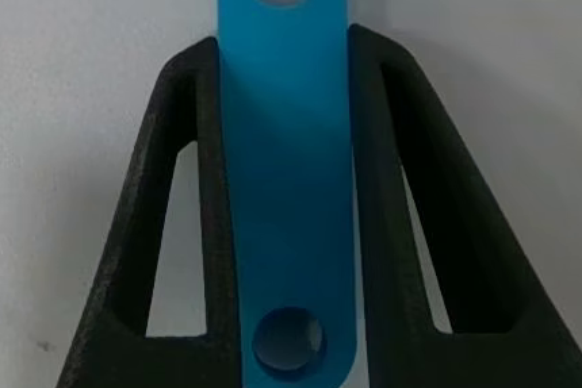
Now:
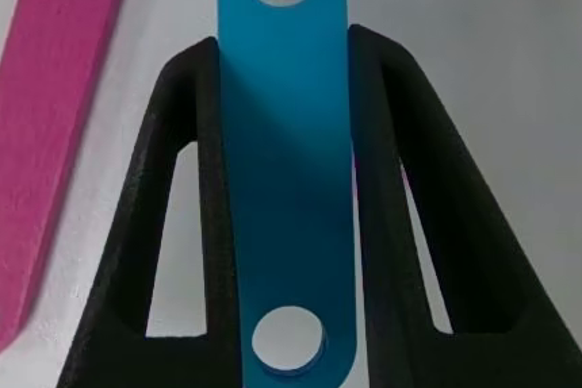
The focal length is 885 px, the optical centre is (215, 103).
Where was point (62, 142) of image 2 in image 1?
out of view
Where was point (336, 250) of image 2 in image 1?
on the gripper
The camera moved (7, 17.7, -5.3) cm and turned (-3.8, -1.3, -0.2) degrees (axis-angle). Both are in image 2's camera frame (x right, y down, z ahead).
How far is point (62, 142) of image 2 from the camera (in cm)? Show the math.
Same point in image 1: out of view, so can't triangulate
Estimated depth: about 16.9 cm
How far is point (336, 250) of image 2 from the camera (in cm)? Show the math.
Same point in image 1: it moves with the camera, so can't triangulate
Estimated depth: about 11.9 cm
